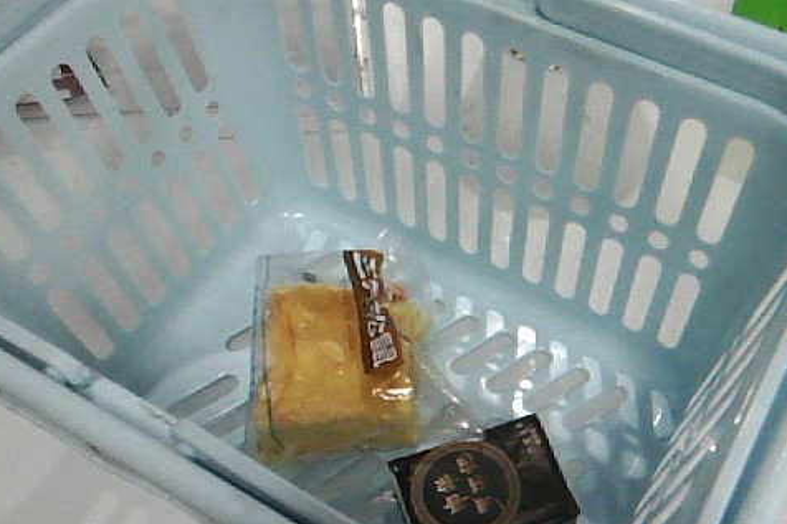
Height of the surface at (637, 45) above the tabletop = 17.3 cm
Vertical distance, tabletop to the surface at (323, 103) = 8.6 cm
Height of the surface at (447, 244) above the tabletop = 2.4 cm
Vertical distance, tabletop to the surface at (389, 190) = 4.5 cm
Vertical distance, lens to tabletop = 37.7 cm
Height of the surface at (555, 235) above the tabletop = 6.6 cm
